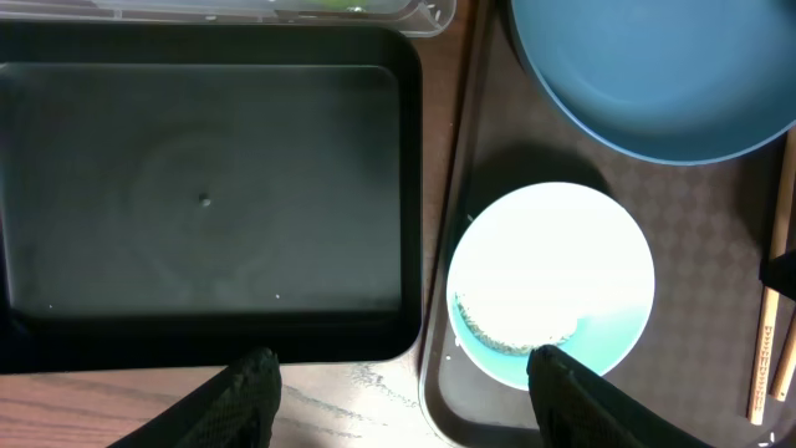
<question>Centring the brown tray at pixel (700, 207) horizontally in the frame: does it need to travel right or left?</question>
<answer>left</answer>
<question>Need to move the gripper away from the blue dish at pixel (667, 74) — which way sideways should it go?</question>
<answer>left</answer>
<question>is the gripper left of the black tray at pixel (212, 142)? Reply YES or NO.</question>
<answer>NO.</answer>
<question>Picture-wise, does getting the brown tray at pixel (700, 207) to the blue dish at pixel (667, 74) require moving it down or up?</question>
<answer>up</answer>
